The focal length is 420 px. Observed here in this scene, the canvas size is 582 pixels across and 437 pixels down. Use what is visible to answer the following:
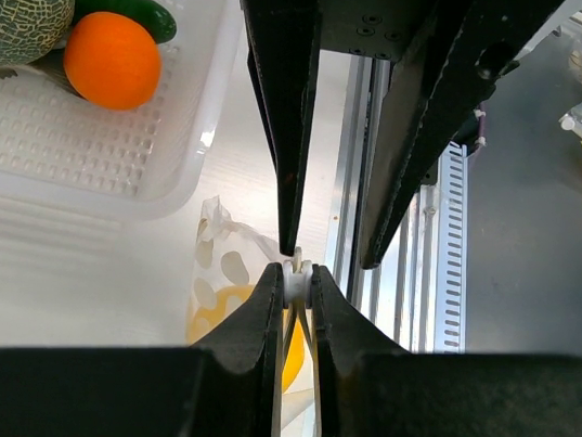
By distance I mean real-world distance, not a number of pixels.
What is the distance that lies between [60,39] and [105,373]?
0.38 metres

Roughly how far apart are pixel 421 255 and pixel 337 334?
1.303 feet

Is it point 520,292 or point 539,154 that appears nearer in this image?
point 520,292

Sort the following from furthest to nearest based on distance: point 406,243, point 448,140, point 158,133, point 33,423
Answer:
point 406,243
point 158,133
point 448,140
point 33,423

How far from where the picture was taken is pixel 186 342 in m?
0.36

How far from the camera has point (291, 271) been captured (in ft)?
0.44

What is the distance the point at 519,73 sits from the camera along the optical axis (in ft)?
1.97

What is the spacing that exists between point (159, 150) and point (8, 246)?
5.69 inches

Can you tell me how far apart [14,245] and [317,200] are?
0.886 ft

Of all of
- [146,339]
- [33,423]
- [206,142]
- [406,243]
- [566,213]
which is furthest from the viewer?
[566,213]

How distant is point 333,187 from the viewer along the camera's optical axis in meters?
0.45

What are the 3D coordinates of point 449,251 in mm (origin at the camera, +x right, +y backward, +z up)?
(180, -472, -37)

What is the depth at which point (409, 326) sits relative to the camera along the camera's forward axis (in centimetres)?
43.0

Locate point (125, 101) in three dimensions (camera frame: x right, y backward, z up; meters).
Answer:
(-0.139, -0.359, 0.098)

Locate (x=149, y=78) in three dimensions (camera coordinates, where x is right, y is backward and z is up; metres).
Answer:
(-0.118, -0.356, 0.116)

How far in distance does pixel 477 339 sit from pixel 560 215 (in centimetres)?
22.8

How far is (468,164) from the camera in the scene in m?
0.52

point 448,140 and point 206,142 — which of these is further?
point 206,142

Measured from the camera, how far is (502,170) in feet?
1.75

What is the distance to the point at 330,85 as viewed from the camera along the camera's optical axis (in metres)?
0.49

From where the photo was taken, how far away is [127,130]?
394 millimetres

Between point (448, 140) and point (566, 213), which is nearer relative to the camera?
point (448, 140)

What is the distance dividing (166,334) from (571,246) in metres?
0.51
